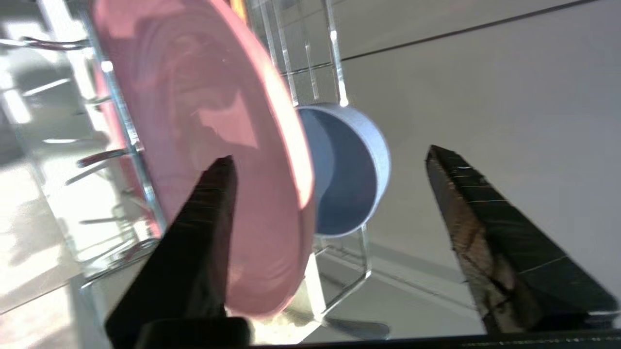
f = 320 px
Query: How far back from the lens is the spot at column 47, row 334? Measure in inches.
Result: Somewhere near 24.4 in.
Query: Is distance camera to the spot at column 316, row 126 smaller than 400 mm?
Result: yes
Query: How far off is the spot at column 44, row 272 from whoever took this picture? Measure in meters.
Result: It's 0.604 m away.
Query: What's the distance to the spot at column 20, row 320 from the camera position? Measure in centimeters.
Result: The depth is 59.3 cm.
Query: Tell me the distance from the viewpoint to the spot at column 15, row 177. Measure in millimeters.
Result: I'd estimate 561 mm.
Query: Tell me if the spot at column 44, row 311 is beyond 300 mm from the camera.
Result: yes
